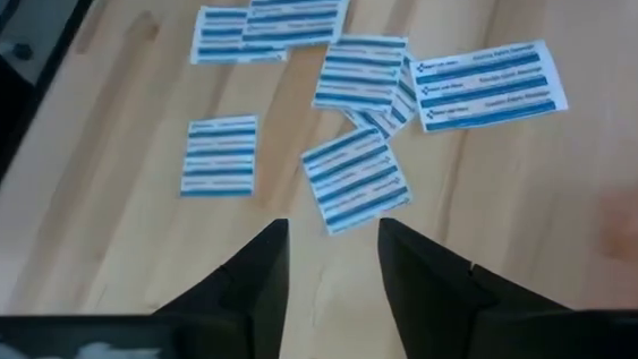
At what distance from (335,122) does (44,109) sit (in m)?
0.284

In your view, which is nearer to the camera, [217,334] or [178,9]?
[217,334]

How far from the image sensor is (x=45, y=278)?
0.290 m

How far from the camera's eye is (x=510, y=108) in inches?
9.69

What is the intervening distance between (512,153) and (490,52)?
75 millimetres

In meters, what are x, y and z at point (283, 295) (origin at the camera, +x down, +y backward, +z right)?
(0.028, -0.091, -0.009)

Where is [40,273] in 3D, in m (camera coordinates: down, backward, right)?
(0.077, -0.292, -0.228)

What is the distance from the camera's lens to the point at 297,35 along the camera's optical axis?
29.9 cm

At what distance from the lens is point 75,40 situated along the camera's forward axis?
14.04 inches

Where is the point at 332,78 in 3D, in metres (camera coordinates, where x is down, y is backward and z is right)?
(-0.077, -0.281, 0.010)

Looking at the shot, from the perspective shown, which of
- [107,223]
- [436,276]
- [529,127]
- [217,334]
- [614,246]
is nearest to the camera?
[217,334]

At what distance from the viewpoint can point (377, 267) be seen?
0.238m

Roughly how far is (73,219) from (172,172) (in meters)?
0.097

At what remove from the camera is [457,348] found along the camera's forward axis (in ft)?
0.214

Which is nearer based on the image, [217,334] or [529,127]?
[217,334]

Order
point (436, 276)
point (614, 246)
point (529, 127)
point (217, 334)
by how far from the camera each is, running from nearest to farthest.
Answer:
point (217, 334), point (436, 276), point (614, 246), point (529, 127)

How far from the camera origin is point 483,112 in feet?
0.818

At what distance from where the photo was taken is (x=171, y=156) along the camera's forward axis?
0.964ft

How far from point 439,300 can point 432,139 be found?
19.5 cm

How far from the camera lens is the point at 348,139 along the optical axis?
0.265 meters

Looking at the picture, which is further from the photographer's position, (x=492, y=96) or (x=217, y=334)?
(x=492, y=96)

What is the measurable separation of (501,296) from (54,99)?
40.8 centimetres

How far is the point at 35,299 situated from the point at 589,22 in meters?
0.457
